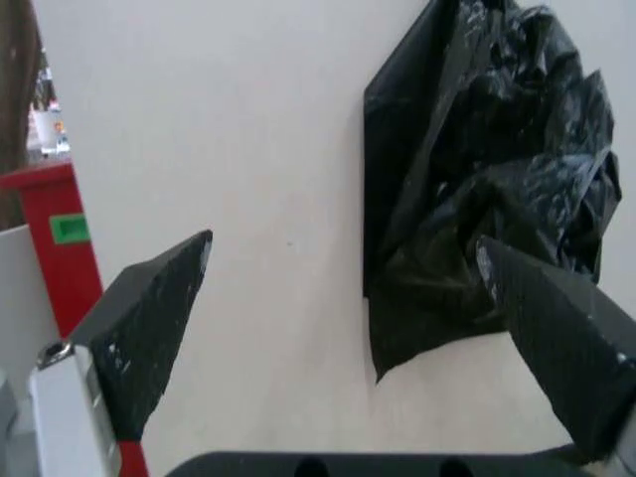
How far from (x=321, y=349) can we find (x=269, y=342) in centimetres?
8.7

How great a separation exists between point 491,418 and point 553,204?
525 mm

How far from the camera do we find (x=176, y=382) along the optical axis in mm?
506

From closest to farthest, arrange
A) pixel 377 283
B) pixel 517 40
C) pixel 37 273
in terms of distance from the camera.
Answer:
pixel 517 40, pixel 377 283, pixel 37 273

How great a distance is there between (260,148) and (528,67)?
1.001ft

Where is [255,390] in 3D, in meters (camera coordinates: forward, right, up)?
(0.537, -0.099, -0.188)

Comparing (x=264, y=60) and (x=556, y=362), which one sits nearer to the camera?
(x=556, y=362)

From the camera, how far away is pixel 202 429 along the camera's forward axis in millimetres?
541

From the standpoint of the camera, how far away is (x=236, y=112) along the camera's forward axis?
0.41 m

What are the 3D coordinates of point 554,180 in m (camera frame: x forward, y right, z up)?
(0.252, 0.189, 0.036)

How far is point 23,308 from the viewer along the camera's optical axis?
0.62 meters

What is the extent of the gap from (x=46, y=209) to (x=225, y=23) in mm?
419

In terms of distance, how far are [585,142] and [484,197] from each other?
79 mm

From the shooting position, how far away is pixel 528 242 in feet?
0.85

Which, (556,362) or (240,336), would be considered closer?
(556,362)

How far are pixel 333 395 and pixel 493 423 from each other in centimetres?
35.4

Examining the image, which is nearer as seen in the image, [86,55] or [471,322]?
[86,55]

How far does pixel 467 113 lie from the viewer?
33.2 cm

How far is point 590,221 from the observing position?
308mm

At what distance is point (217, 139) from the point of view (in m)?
0.42

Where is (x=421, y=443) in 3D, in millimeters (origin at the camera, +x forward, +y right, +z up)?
(637, 212, -304)

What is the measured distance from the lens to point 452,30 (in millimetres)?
394

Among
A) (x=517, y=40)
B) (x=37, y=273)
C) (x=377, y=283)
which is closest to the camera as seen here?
(x=517, y=40)
